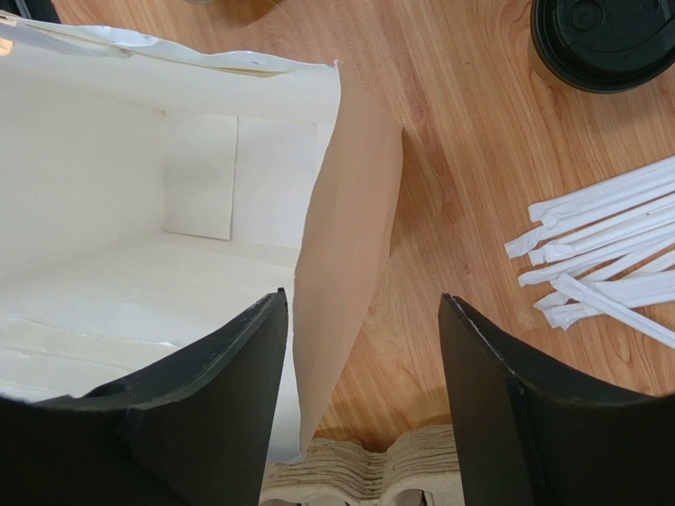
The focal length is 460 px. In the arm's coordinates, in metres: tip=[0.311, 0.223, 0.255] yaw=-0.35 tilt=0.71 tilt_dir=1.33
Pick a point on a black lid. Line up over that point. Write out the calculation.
Black lid: at (616, 37)
Going straight down, the gripper lands at: (391, 223)
Gap right in the image ≈ 0.127 m
Gap up in the image ≈ 0.113 m
Image right, in the arm's axes = (cos(yaw), sin(yaw)) = (cos(-0.35), sin(-0.35)) = (0.939, -0.343)
Image up, in the arm's axes = (-sin(yaw), cos(yaw)) = (0.343, 0.939)
Move = gap right × image right + gap up × image up = 0.127 × (0.939, -0.343) + 0.113 × (0.343, 0.939) = (0.158, 0.063) m
Goal = tip + move = (0.311, 0.223) + (0.158, 0.063) = (0.469, 0.286) m
Distance to move = √(0.158² + 0.063²) = 0.170 m
Lined up to begin with (within 0.02 m)? 0.170 ≥ 0.02, so no
